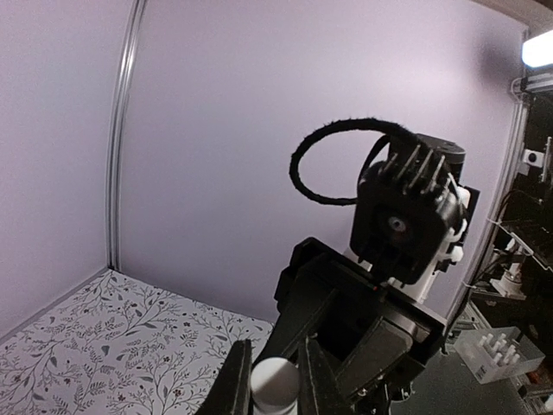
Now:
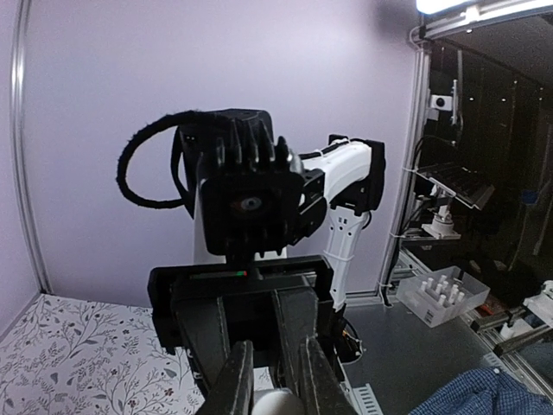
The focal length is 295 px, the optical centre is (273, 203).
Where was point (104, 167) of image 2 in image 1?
[201, 165]
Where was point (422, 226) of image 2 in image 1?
[491, 280]
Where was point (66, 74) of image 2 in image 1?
[176, 70]
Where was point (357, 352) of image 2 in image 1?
[406, 392]
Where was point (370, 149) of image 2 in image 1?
[469, 196]
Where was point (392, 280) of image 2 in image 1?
[454, 329]
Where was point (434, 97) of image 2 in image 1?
[527, 151]
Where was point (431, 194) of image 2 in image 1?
[506, 249]
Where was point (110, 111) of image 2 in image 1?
[216, 112]
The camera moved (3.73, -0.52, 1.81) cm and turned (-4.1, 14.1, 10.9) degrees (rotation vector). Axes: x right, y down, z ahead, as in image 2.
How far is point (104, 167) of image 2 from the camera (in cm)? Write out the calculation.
Same point in image 1: (201, 165)
Lens distortion: too large to triangulate
Depth ≈ 63.1 cm
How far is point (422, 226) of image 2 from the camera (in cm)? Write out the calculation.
Same point in image 1: (491, 280)
Lens distortion: too large to triangulate
Depth ≈ 133.2 cm
